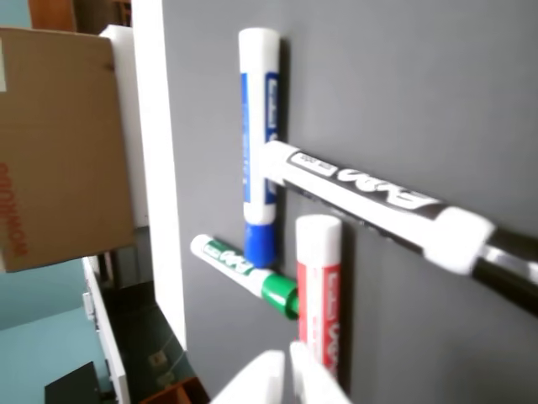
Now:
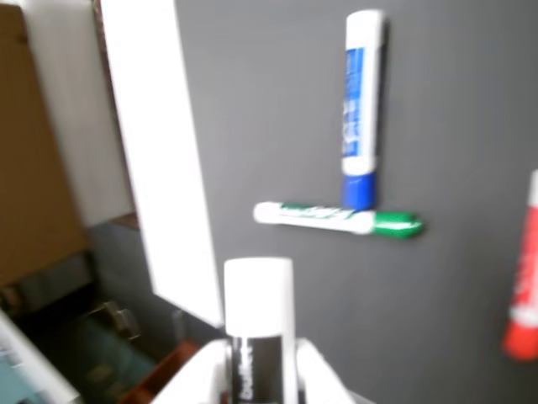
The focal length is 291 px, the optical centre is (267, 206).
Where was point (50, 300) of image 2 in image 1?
[134, 281]
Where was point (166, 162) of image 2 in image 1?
[160, 178]
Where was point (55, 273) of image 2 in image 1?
[143, 260]
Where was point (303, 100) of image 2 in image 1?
[222, 130]
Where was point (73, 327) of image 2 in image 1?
[148, 311]
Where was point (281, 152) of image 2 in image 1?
[213, 184]
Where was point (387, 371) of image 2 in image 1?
out of view
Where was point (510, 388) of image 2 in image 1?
out of view
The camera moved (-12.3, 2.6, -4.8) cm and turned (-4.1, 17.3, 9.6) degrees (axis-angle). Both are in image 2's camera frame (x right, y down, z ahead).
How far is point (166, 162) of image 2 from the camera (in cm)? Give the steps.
Match in image 1: (160, 178)
Lens distortion: small
Corrected for the turn = (160, 178) rotated by (4.1, -17.3, -9.6) degrees = (37, 180)
Disparity in x = 37 - 166 = -129 px
Pixels from centre = 37 - 267 = -230 px
Depth = (focal length × move right - pixels from centre × move ahead) / disparity = (291 × (-12.3) - (-230) × (-4.8)) / (-129) = (-3579.3 - 1104) / (-129) = -4683.3 / (-129) = 36.3 cm
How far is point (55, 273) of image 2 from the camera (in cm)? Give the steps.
Match in image 1: (143, 260)
Lens distortion: small
Corrected for the turn = (143, 260) rotated by (4.1, -17.3, -9.6) degrees = (35, 279)
Disparity in x = 35 - 55 = -20 px
Pixels from centre = 35 - 267 = -232 px
Depth = (focal length × move right - pixels from centre × move ahead) / disparity = (291 × (-12.3) - (-232) × (-4.8)) / (-20) = (-3579.3 - 1113.6) / (-20) = -4692.9 / (-20) = 234.6 cm
